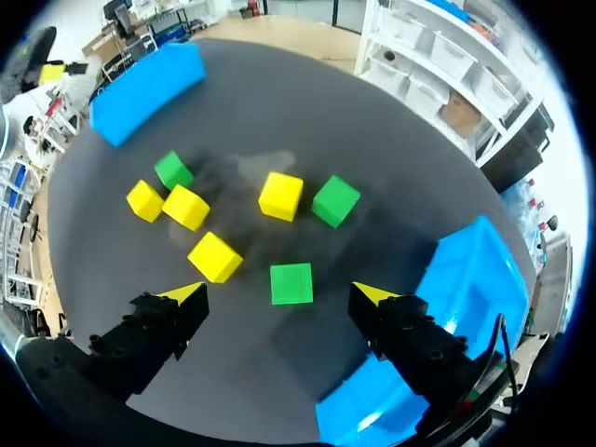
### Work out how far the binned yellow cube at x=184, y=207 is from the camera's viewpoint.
Around 0.160 meters.

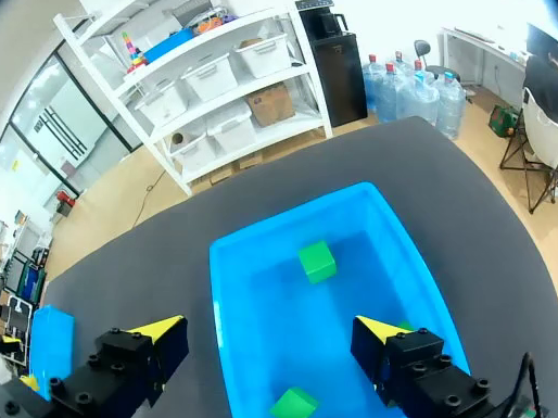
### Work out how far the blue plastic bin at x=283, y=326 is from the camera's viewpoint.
Around 0.221 meters.

